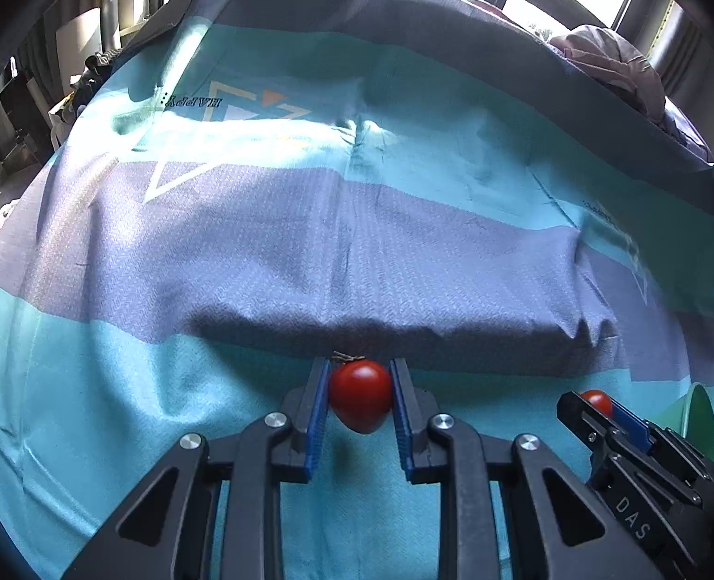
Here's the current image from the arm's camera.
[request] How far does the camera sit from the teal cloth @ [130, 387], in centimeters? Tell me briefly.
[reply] The teal cloth @ [130, 387] appears at a camera distance of 9.0 centimetres.
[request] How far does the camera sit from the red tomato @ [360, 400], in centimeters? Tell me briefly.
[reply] The red tomato @ [360, 400] appears at a camera distance of 10.2 centimetres.
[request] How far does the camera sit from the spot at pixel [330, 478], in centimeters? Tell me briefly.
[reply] The spot at pixel [330, 478] appears at a camera distance of 11.5 centimetres.
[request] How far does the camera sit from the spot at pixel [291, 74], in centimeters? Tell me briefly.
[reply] The spot at pixel [291, 74] appears at a camera distance of 26.9 centimetres.
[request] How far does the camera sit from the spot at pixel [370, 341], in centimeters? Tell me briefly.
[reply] The spot at pixel [370, 341] appears at a camera distance of 12.8 centimetres.
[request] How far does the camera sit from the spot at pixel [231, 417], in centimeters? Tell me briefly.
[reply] The spot at pixel [231, 417] appears at a camera distance of 11.0 centimetres.
